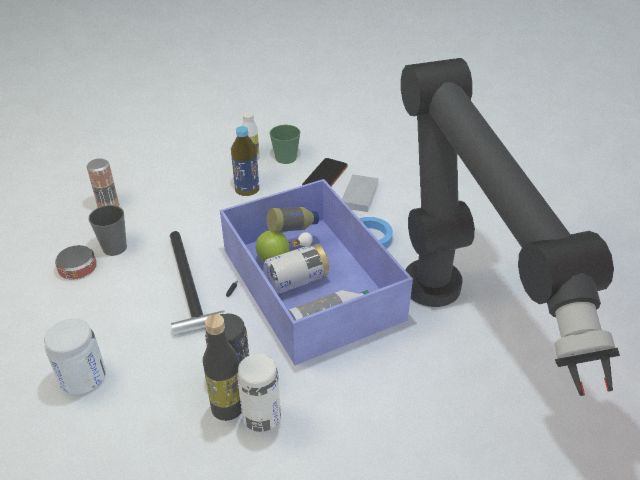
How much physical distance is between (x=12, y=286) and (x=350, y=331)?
2.477ft

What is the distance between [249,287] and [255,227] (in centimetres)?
17.0

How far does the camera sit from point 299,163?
183.9cm

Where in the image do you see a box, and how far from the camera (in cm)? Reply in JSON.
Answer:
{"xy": [360, 192], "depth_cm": 170.2}

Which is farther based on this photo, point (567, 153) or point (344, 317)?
point (567, 153)

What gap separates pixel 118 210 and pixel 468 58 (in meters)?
1.379

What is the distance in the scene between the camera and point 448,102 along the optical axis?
1191mm

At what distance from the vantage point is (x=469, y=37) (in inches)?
96.99

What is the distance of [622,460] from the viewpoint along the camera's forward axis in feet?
3.771

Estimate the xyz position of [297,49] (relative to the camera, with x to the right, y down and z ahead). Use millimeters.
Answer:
(-80, -678, 2388)

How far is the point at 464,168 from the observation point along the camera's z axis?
182.0 cm

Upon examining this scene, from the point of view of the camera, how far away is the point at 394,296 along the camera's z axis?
1325mm

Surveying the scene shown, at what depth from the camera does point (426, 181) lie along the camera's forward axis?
51.22 inches

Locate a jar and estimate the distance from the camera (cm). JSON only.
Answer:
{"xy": [259, 392], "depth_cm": 111.4}

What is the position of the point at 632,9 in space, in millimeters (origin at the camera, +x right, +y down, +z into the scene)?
(1239, -914, 2662)

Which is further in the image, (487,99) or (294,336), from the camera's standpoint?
(487,99)

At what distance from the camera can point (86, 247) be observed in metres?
1.521

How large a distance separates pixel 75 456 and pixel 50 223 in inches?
26.79

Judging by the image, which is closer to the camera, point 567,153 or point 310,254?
point 310,254
